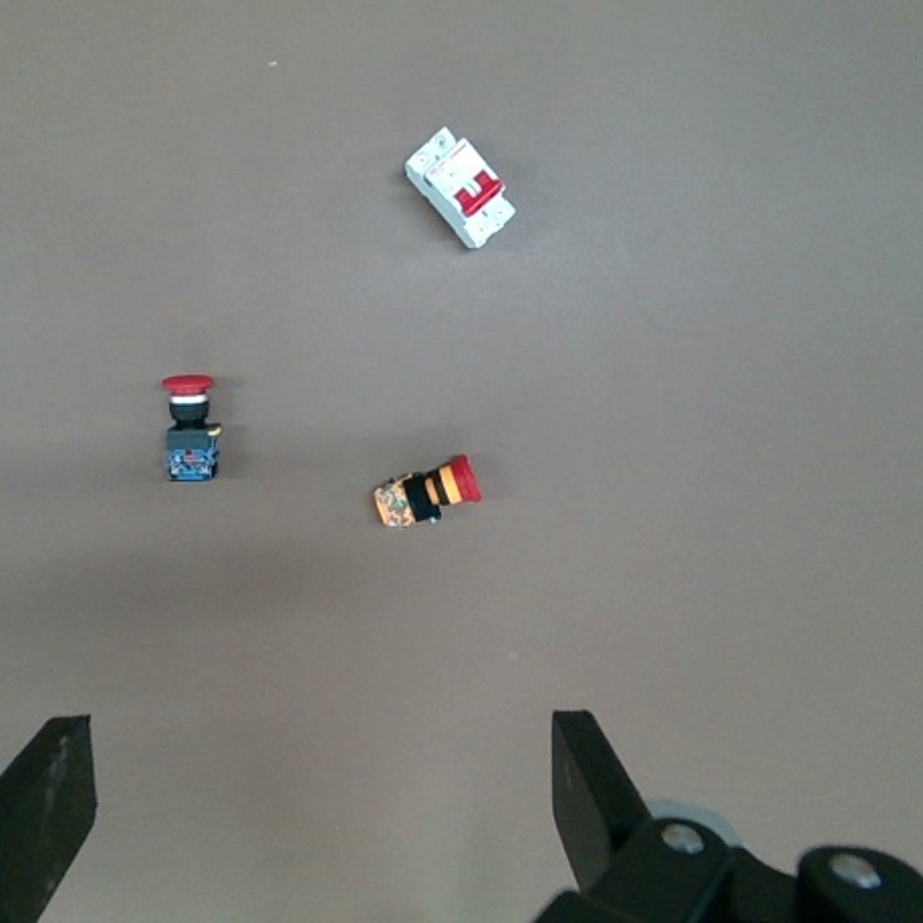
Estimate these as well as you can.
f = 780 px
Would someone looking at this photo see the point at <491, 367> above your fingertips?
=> Yes.
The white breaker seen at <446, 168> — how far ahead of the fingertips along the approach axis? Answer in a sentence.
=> The remaining forward travel before the fingers are even with the white breaker seen at <446, 168> is 38.2 cm.
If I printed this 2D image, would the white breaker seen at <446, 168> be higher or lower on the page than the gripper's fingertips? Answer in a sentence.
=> In the 2D image, the white breaker seen at <446, 168> appears higher than the gripper's fingertips.
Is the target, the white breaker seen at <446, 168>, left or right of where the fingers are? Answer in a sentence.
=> The white breaker seen at <446, 168> is positioned to the gripper's right.
